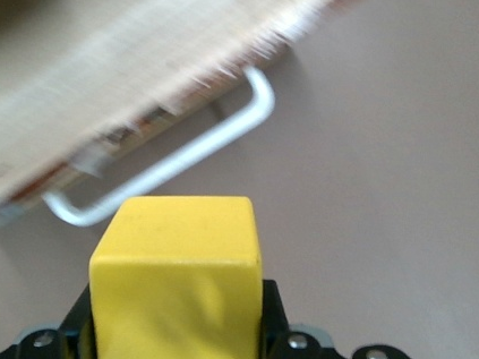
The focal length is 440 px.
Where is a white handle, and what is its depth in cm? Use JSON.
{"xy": [261, 105], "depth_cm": 29.2}
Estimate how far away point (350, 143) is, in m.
0.44
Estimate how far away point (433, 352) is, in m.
0.47
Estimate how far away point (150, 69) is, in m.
0.32
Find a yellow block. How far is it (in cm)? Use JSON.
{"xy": [174, 272], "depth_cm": 12.7}
